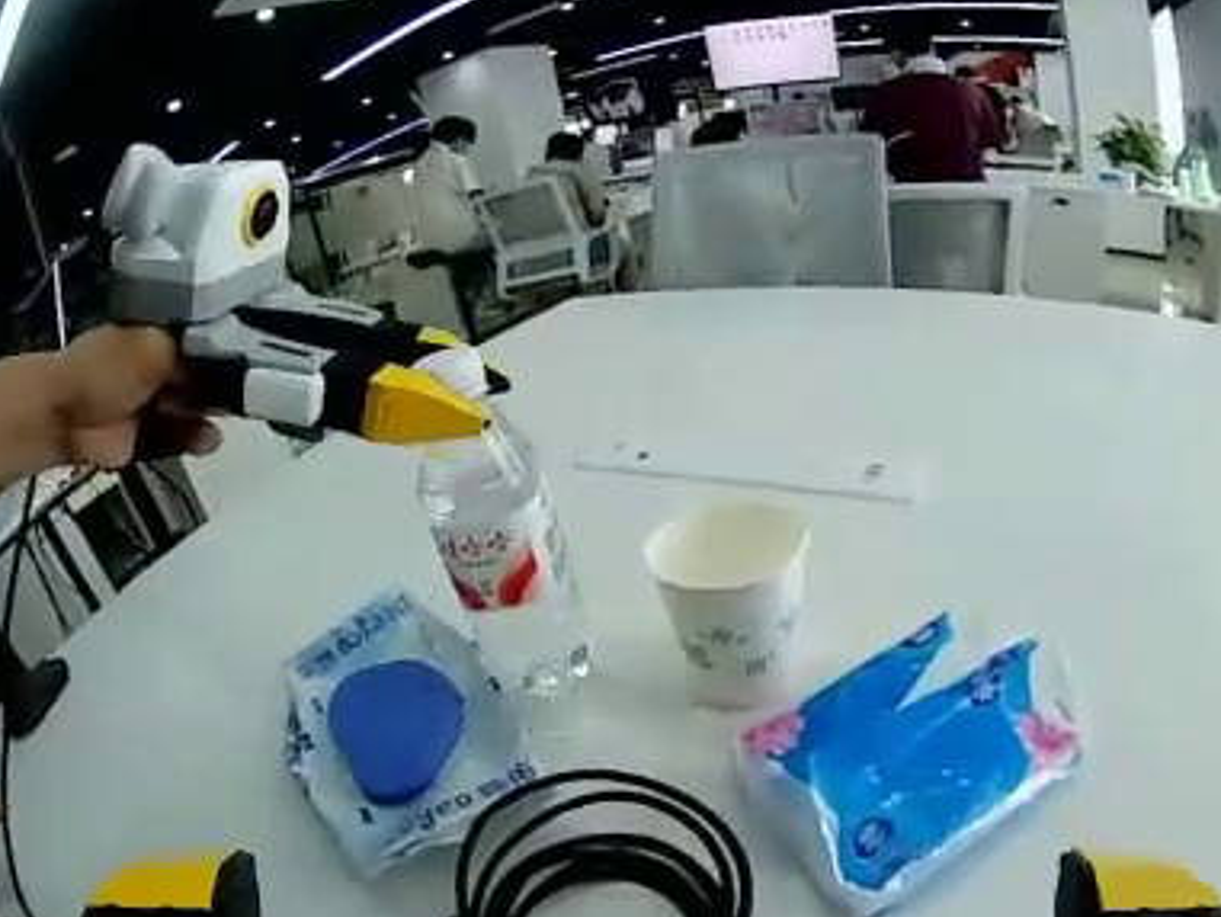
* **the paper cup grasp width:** 6 cm
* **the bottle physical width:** 5 cm
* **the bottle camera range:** 27 cm
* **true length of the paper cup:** 10 cm
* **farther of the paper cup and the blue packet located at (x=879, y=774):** the paper cup
